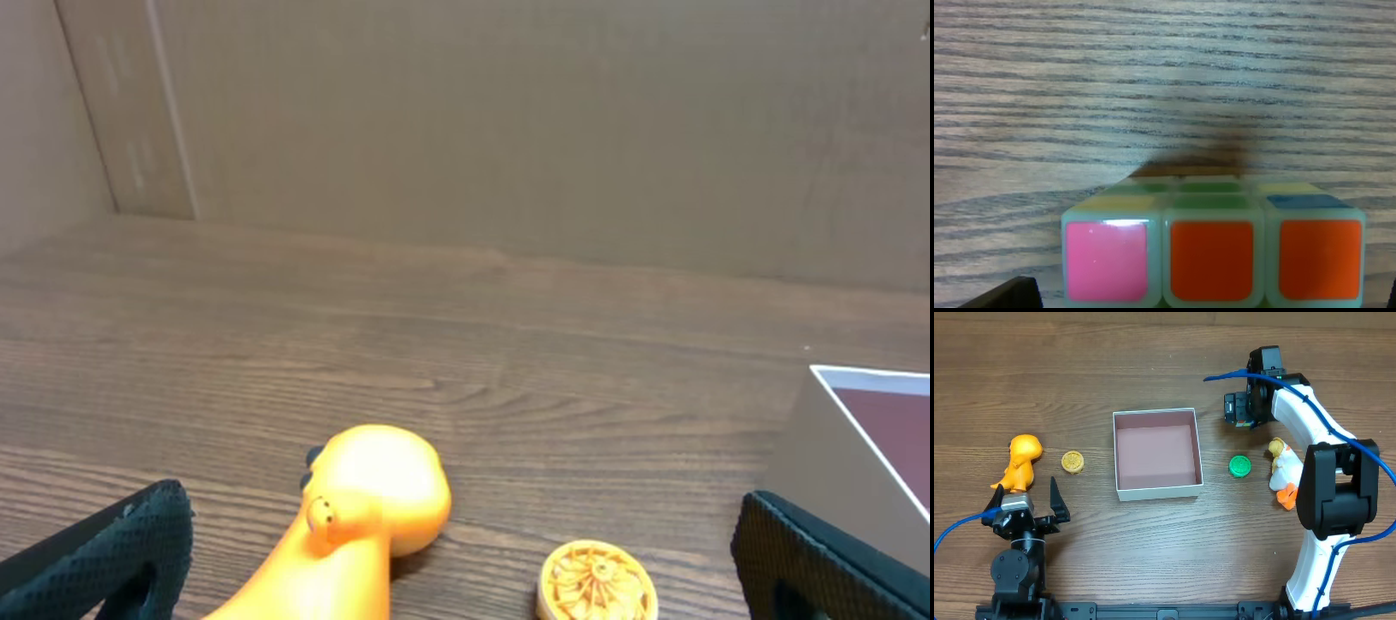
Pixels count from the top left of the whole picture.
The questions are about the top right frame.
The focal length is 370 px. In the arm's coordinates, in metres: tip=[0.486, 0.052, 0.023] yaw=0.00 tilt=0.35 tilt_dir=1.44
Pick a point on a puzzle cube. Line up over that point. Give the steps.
Puzzle cube: at (1214, 258)
Where the gripper would land: (1207, 298)
Error right in the picture ≈ 0.000 m
Error up in the picture ≈ 0.021 m
Picture right, in the arm's axes = (cos(yaw), sin(yaw)) = (cos(0.00), sin(0.00)) = (1.000, 0.000)
Picture up, in the arm's axes = (-sin(yaw), cos(yaw)) = (0.000, 1.000)
Move = error right × picture right + error up × picture up = 0.000 × (1.000, 0.000) + 0.021 × (0.000, 1.000) = (0.000, 0.021) m
Target = tip + move = (0.486, 0.052) + (0.000, 0.021) = (0.486, 0.073) m
Distance to move = √(0.000² + 0.021²) = 0.021 m
Lined up already (within 0.02 m)? 0.021 ≥ 0.02, so no
